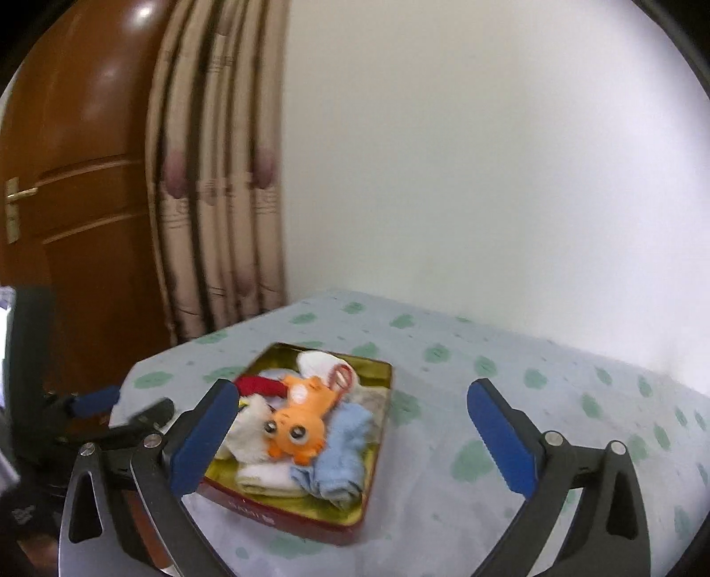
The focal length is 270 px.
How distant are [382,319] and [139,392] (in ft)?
1.533

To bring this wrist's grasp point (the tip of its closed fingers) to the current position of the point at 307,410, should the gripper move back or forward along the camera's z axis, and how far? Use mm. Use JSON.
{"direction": "forward", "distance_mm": 97}

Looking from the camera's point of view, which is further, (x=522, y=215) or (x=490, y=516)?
(x=522, y=215)

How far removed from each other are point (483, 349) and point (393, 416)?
0.240 meters

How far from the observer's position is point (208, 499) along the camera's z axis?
0.586 feet

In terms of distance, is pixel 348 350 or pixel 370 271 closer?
pixel 348 350

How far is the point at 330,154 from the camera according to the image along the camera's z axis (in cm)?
64.6

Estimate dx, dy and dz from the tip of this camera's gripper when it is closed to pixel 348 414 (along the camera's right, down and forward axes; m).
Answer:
(-0.006, 0.071, 0.118)

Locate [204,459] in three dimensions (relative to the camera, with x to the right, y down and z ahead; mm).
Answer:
(-49, 52, 69)

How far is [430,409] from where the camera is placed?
32.4cm

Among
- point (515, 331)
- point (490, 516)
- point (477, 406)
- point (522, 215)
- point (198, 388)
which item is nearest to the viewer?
point (477, 406)

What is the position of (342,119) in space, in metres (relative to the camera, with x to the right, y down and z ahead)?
(-0.028, -0.469, 0.587)

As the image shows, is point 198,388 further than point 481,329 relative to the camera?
No

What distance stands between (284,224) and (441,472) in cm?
79.6

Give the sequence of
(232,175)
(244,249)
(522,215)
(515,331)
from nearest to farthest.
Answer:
1. (522,215)
2. (515,331)
3. (232,175)
4. (244,249)

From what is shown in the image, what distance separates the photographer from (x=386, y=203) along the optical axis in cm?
60.3

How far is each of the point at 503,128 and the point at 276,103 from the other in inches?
26.33

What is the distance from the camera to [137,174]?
20.20 inches

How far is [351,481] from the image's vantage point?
18.6 cm

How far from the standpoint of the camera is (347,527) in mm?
143

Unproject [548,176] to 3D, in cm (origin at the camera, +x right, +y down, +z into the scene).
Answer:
(36.4, -23.5, 37.5)

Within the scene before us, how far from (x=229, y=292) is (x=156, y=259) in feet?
0.841

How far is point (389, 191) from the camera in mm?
588

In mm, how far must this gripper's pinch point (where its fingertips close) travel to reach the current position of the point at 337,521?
160

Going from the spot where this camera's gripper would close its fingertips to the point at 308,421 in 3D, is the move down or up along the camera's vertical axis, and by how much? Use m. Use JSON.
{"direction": "down", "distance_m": 0.065}

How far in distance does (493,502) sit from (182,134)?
3.048 feet

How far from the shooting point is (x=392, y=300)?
2.138ft
